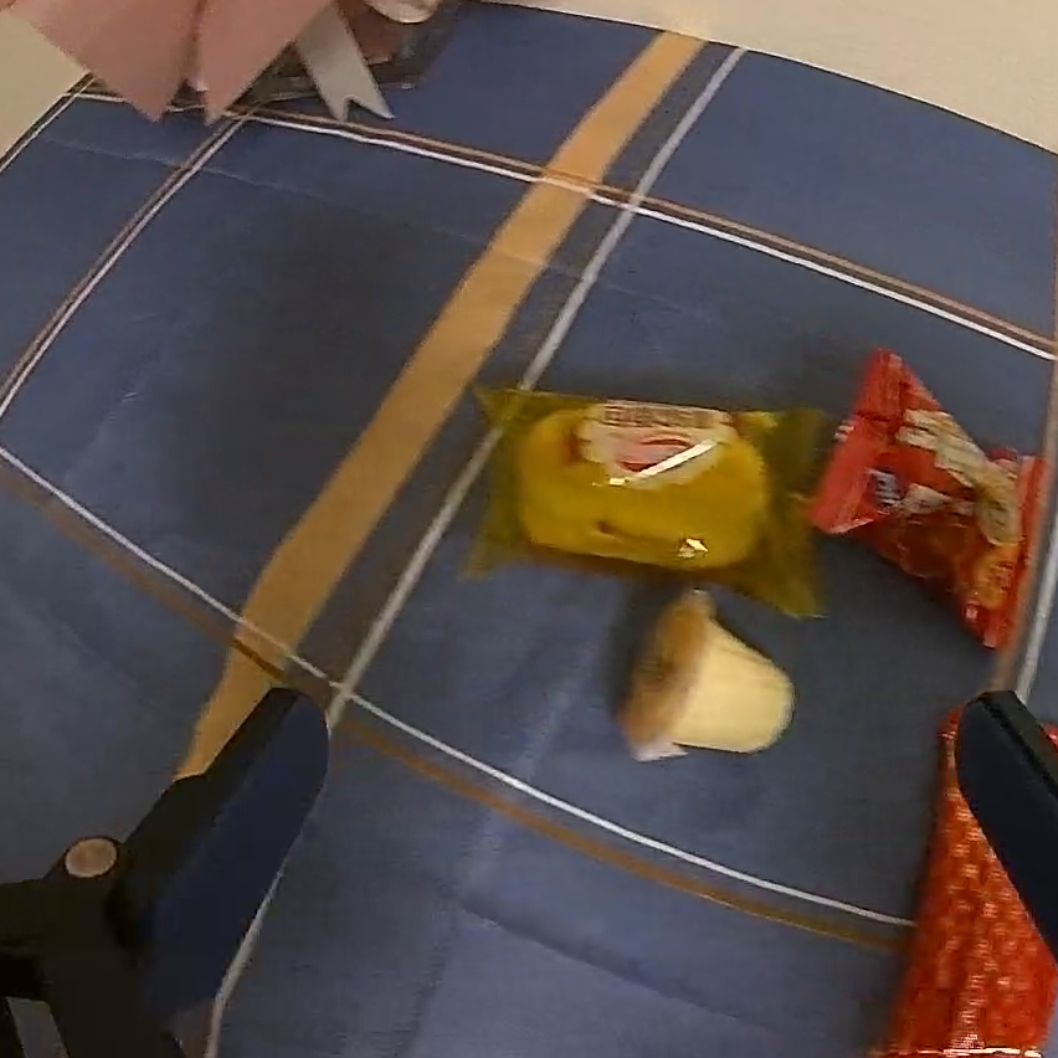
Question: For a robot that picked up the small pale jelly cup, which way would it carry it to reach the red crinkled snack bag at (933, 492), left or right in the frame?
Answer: right

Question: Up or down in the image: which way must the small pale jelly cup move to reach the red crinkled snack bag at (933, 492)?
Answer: up

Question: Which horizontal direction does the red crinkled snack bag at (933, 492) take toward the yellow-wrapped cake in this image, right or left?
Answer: left

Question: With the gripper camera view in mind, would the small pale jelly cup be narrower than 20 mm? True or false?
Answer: False

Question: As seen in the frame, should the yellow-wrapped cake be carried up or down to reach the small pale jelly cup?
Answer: down

